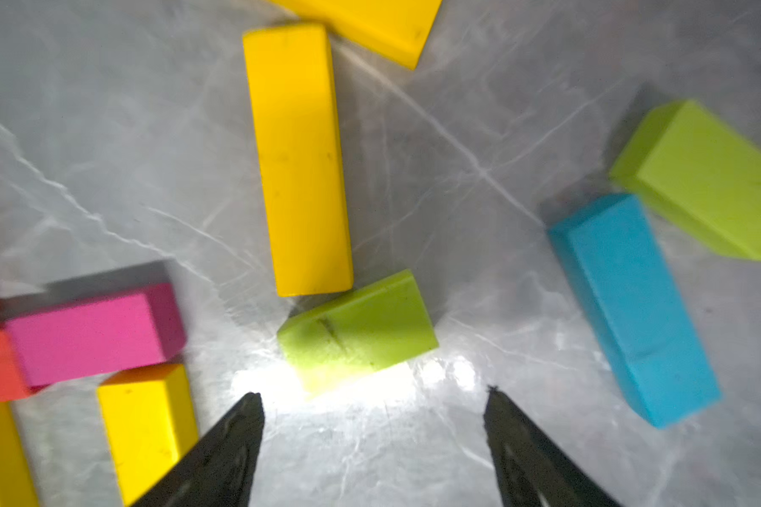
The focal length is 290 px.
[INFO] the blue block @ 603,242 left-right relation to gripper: right
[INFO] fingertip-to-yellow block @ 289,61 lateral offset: 0.027m left
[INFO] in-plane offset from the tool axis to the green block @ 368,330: 0.002m right; 0.009m up
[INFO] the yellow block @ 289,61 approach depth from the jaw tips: 0.056m
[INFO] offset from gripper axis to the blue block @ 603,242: 0.092m right; 0.040m up
